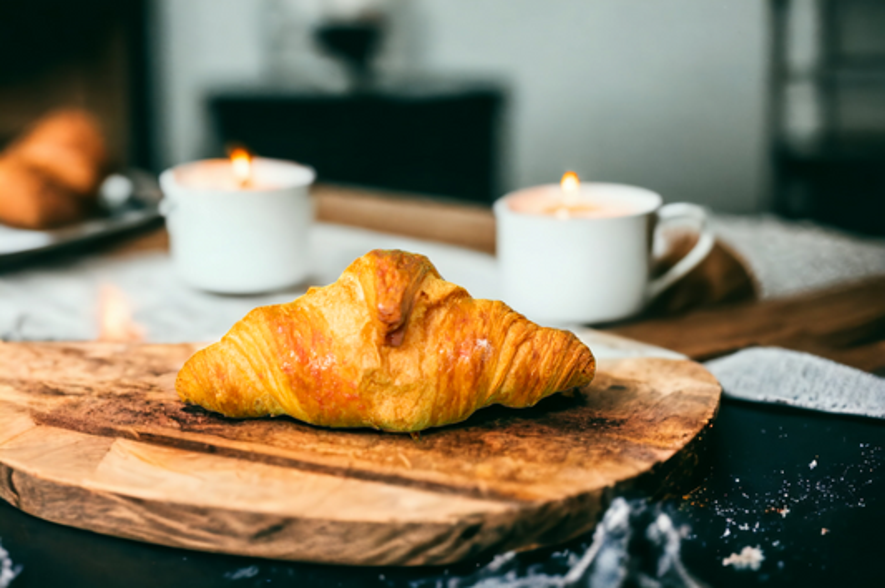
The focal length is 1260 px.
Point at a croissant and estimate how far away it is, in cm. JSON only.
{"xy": [382, 354], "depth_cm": 48.0}
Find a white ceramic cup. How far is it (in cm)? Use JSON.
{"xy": [588, 253], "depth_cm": 59.3}
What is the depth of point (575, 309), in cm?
60.3
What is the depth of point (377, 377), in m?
0.478
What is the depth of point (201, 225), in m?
0.647
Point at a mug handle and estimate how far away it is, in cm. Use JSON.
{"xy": [693, 254], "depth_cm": 63.4}
